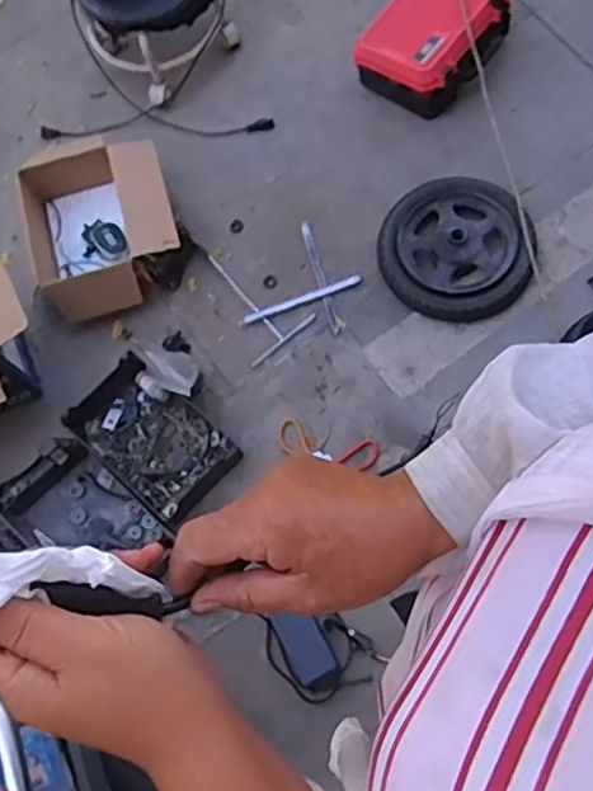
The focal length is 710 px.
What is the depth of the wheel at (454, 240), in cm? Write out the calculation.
Endpoints: (376, 252), (529, 252)
True size ≈ 33.9 cm
Apparent size = 529 - 376 = 153 px
Depth = focal length × true size / apparent size = 710 × 33.9 / 153 = 157.3 cm
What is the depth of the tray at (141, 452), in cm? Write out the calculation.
Endpoints: (99, 384), (208, 493)
True size ≈ 32.7 cm
Apparent size = √((208 - 99)² + (493 - 384)²) = 154 px
Depth = focal length × true size / apparent size = 710 × 32.7 / 154 = 150.8 cm
